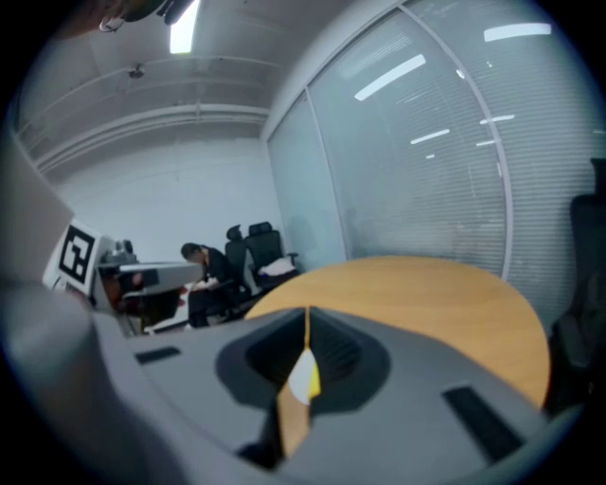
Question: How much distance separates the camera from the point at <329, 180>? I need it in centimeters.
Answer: 116.0 cm.

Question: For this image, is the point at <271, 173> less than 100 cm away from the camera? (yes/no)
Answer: No.

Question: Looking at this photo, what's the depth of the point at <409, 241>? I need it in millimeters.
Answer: 748 mm.

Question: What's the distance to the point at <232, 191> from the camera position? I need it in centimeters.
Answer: 189.7 cm.

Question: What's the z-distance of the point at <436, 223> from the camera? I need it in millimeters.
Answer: 600 mm.

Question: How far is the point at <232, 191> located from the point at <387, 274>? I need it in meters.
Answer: 2.129 m.

